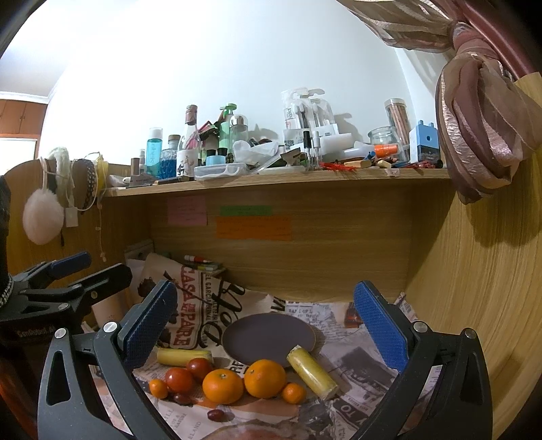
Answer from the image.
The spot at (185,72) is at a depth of 55.7cm.
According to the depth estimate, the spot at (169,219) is 61.5cm from the camera.
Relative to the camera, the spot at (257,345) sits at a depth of 38.5cm.
